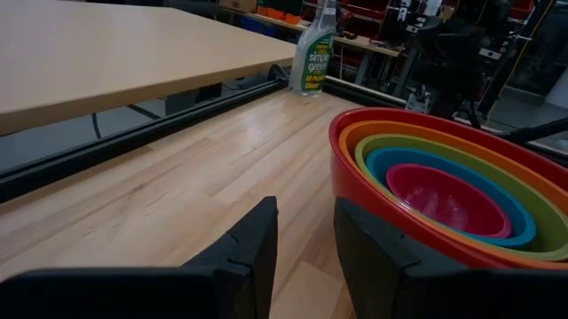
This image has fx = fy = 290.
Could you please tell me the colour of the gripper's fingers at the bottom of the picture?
Black
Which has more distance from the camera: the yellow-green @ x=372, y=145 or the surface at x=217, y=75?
The surface at x=217, y=75.
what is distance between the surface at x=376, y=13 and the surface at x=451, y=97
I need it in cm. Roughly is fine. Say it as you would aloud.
Two hundred eighty centimetres.
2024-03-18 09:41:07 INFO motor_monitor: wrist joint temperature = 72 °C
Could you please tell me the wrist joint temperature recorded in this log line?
The recorded wrist joint temperature is 72 °C.
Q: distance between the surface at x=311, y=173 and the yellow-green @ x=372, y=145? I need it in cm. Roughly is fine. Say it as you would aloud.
Ten centimetres.
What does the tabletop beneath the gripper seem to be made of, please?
It seems to be made of light-coloured wood.
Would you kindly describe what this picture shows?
A black gripper is held over a table with a stack of colourful nested bowls on the right and a spray bottle further back, with a cluttered workspace behind.
